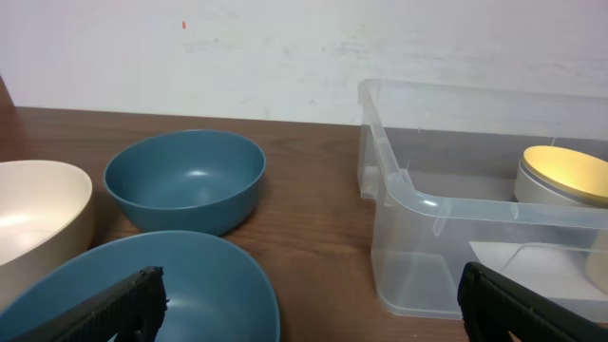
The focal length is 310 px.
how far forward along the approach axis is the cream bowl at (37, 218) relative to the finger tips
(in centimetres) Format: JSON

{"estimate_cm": 20.3}

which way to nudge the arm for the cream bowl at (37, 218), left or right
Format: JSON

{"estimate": "left"}

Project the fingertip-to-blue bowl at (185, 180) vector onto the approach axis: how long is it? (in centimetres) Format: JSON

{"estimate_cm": 28.6}

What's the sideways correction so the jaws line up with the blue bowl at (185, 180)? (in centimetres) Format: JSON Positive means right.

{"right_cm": -15.8}

